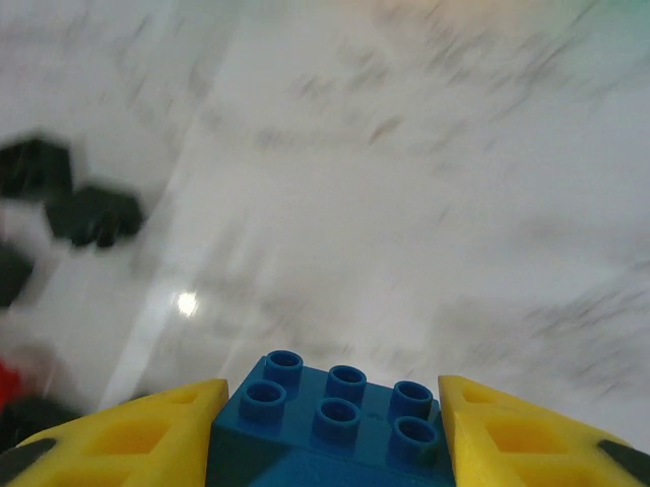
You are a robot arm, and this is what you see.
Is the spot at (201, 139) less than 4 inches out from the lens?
no

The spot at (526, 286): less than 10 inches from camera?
yes

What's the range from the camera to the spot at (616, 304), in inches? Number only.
6.6

